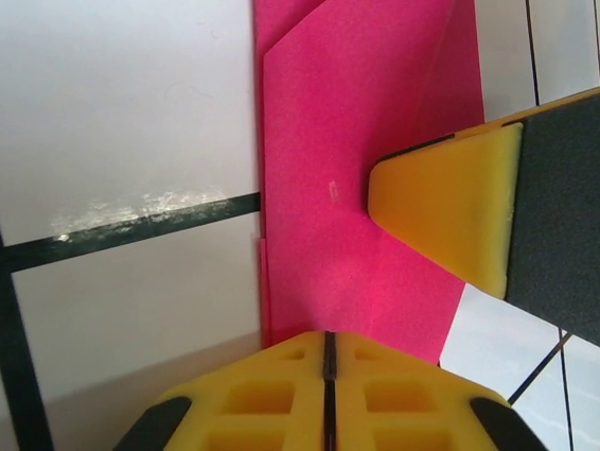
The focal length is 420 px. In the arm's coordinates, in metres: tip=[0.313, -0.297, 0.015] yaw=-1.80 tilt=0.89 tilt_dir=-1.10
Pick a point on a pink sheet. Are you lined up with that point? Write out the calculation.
Pink sheet: at (367, 36)
Spot straight below the gripper: (312, 345)
Gap right in the image ≈ 0.014 m
Gap up in the image ≈ 0.077 m
Image right, in the arm's axes = (cos(yaw), sin(yaw)) = (cos(-1.80), sin(-1.80)) = (-0.227, -0.974)
Image up, in the arm's axes = (-sin(yaw), cos(yaw)) = (0.974, -0.227)
Move = gap right × image right + gap up × image up = 0.014 × (-0.227, -0.974) + 0.077 × (0.974, -0.227) = (0.072, -0.031) m
Target = tip + move = (0.313, -0.297) + (0.072, -0.031) = (0.385, -0.328) m
Length of the move = √(0.072² + (-0.031)²) = 0.078 m
Lined up (within 0.02 m)? 0.078 ≥ 0.02, so no
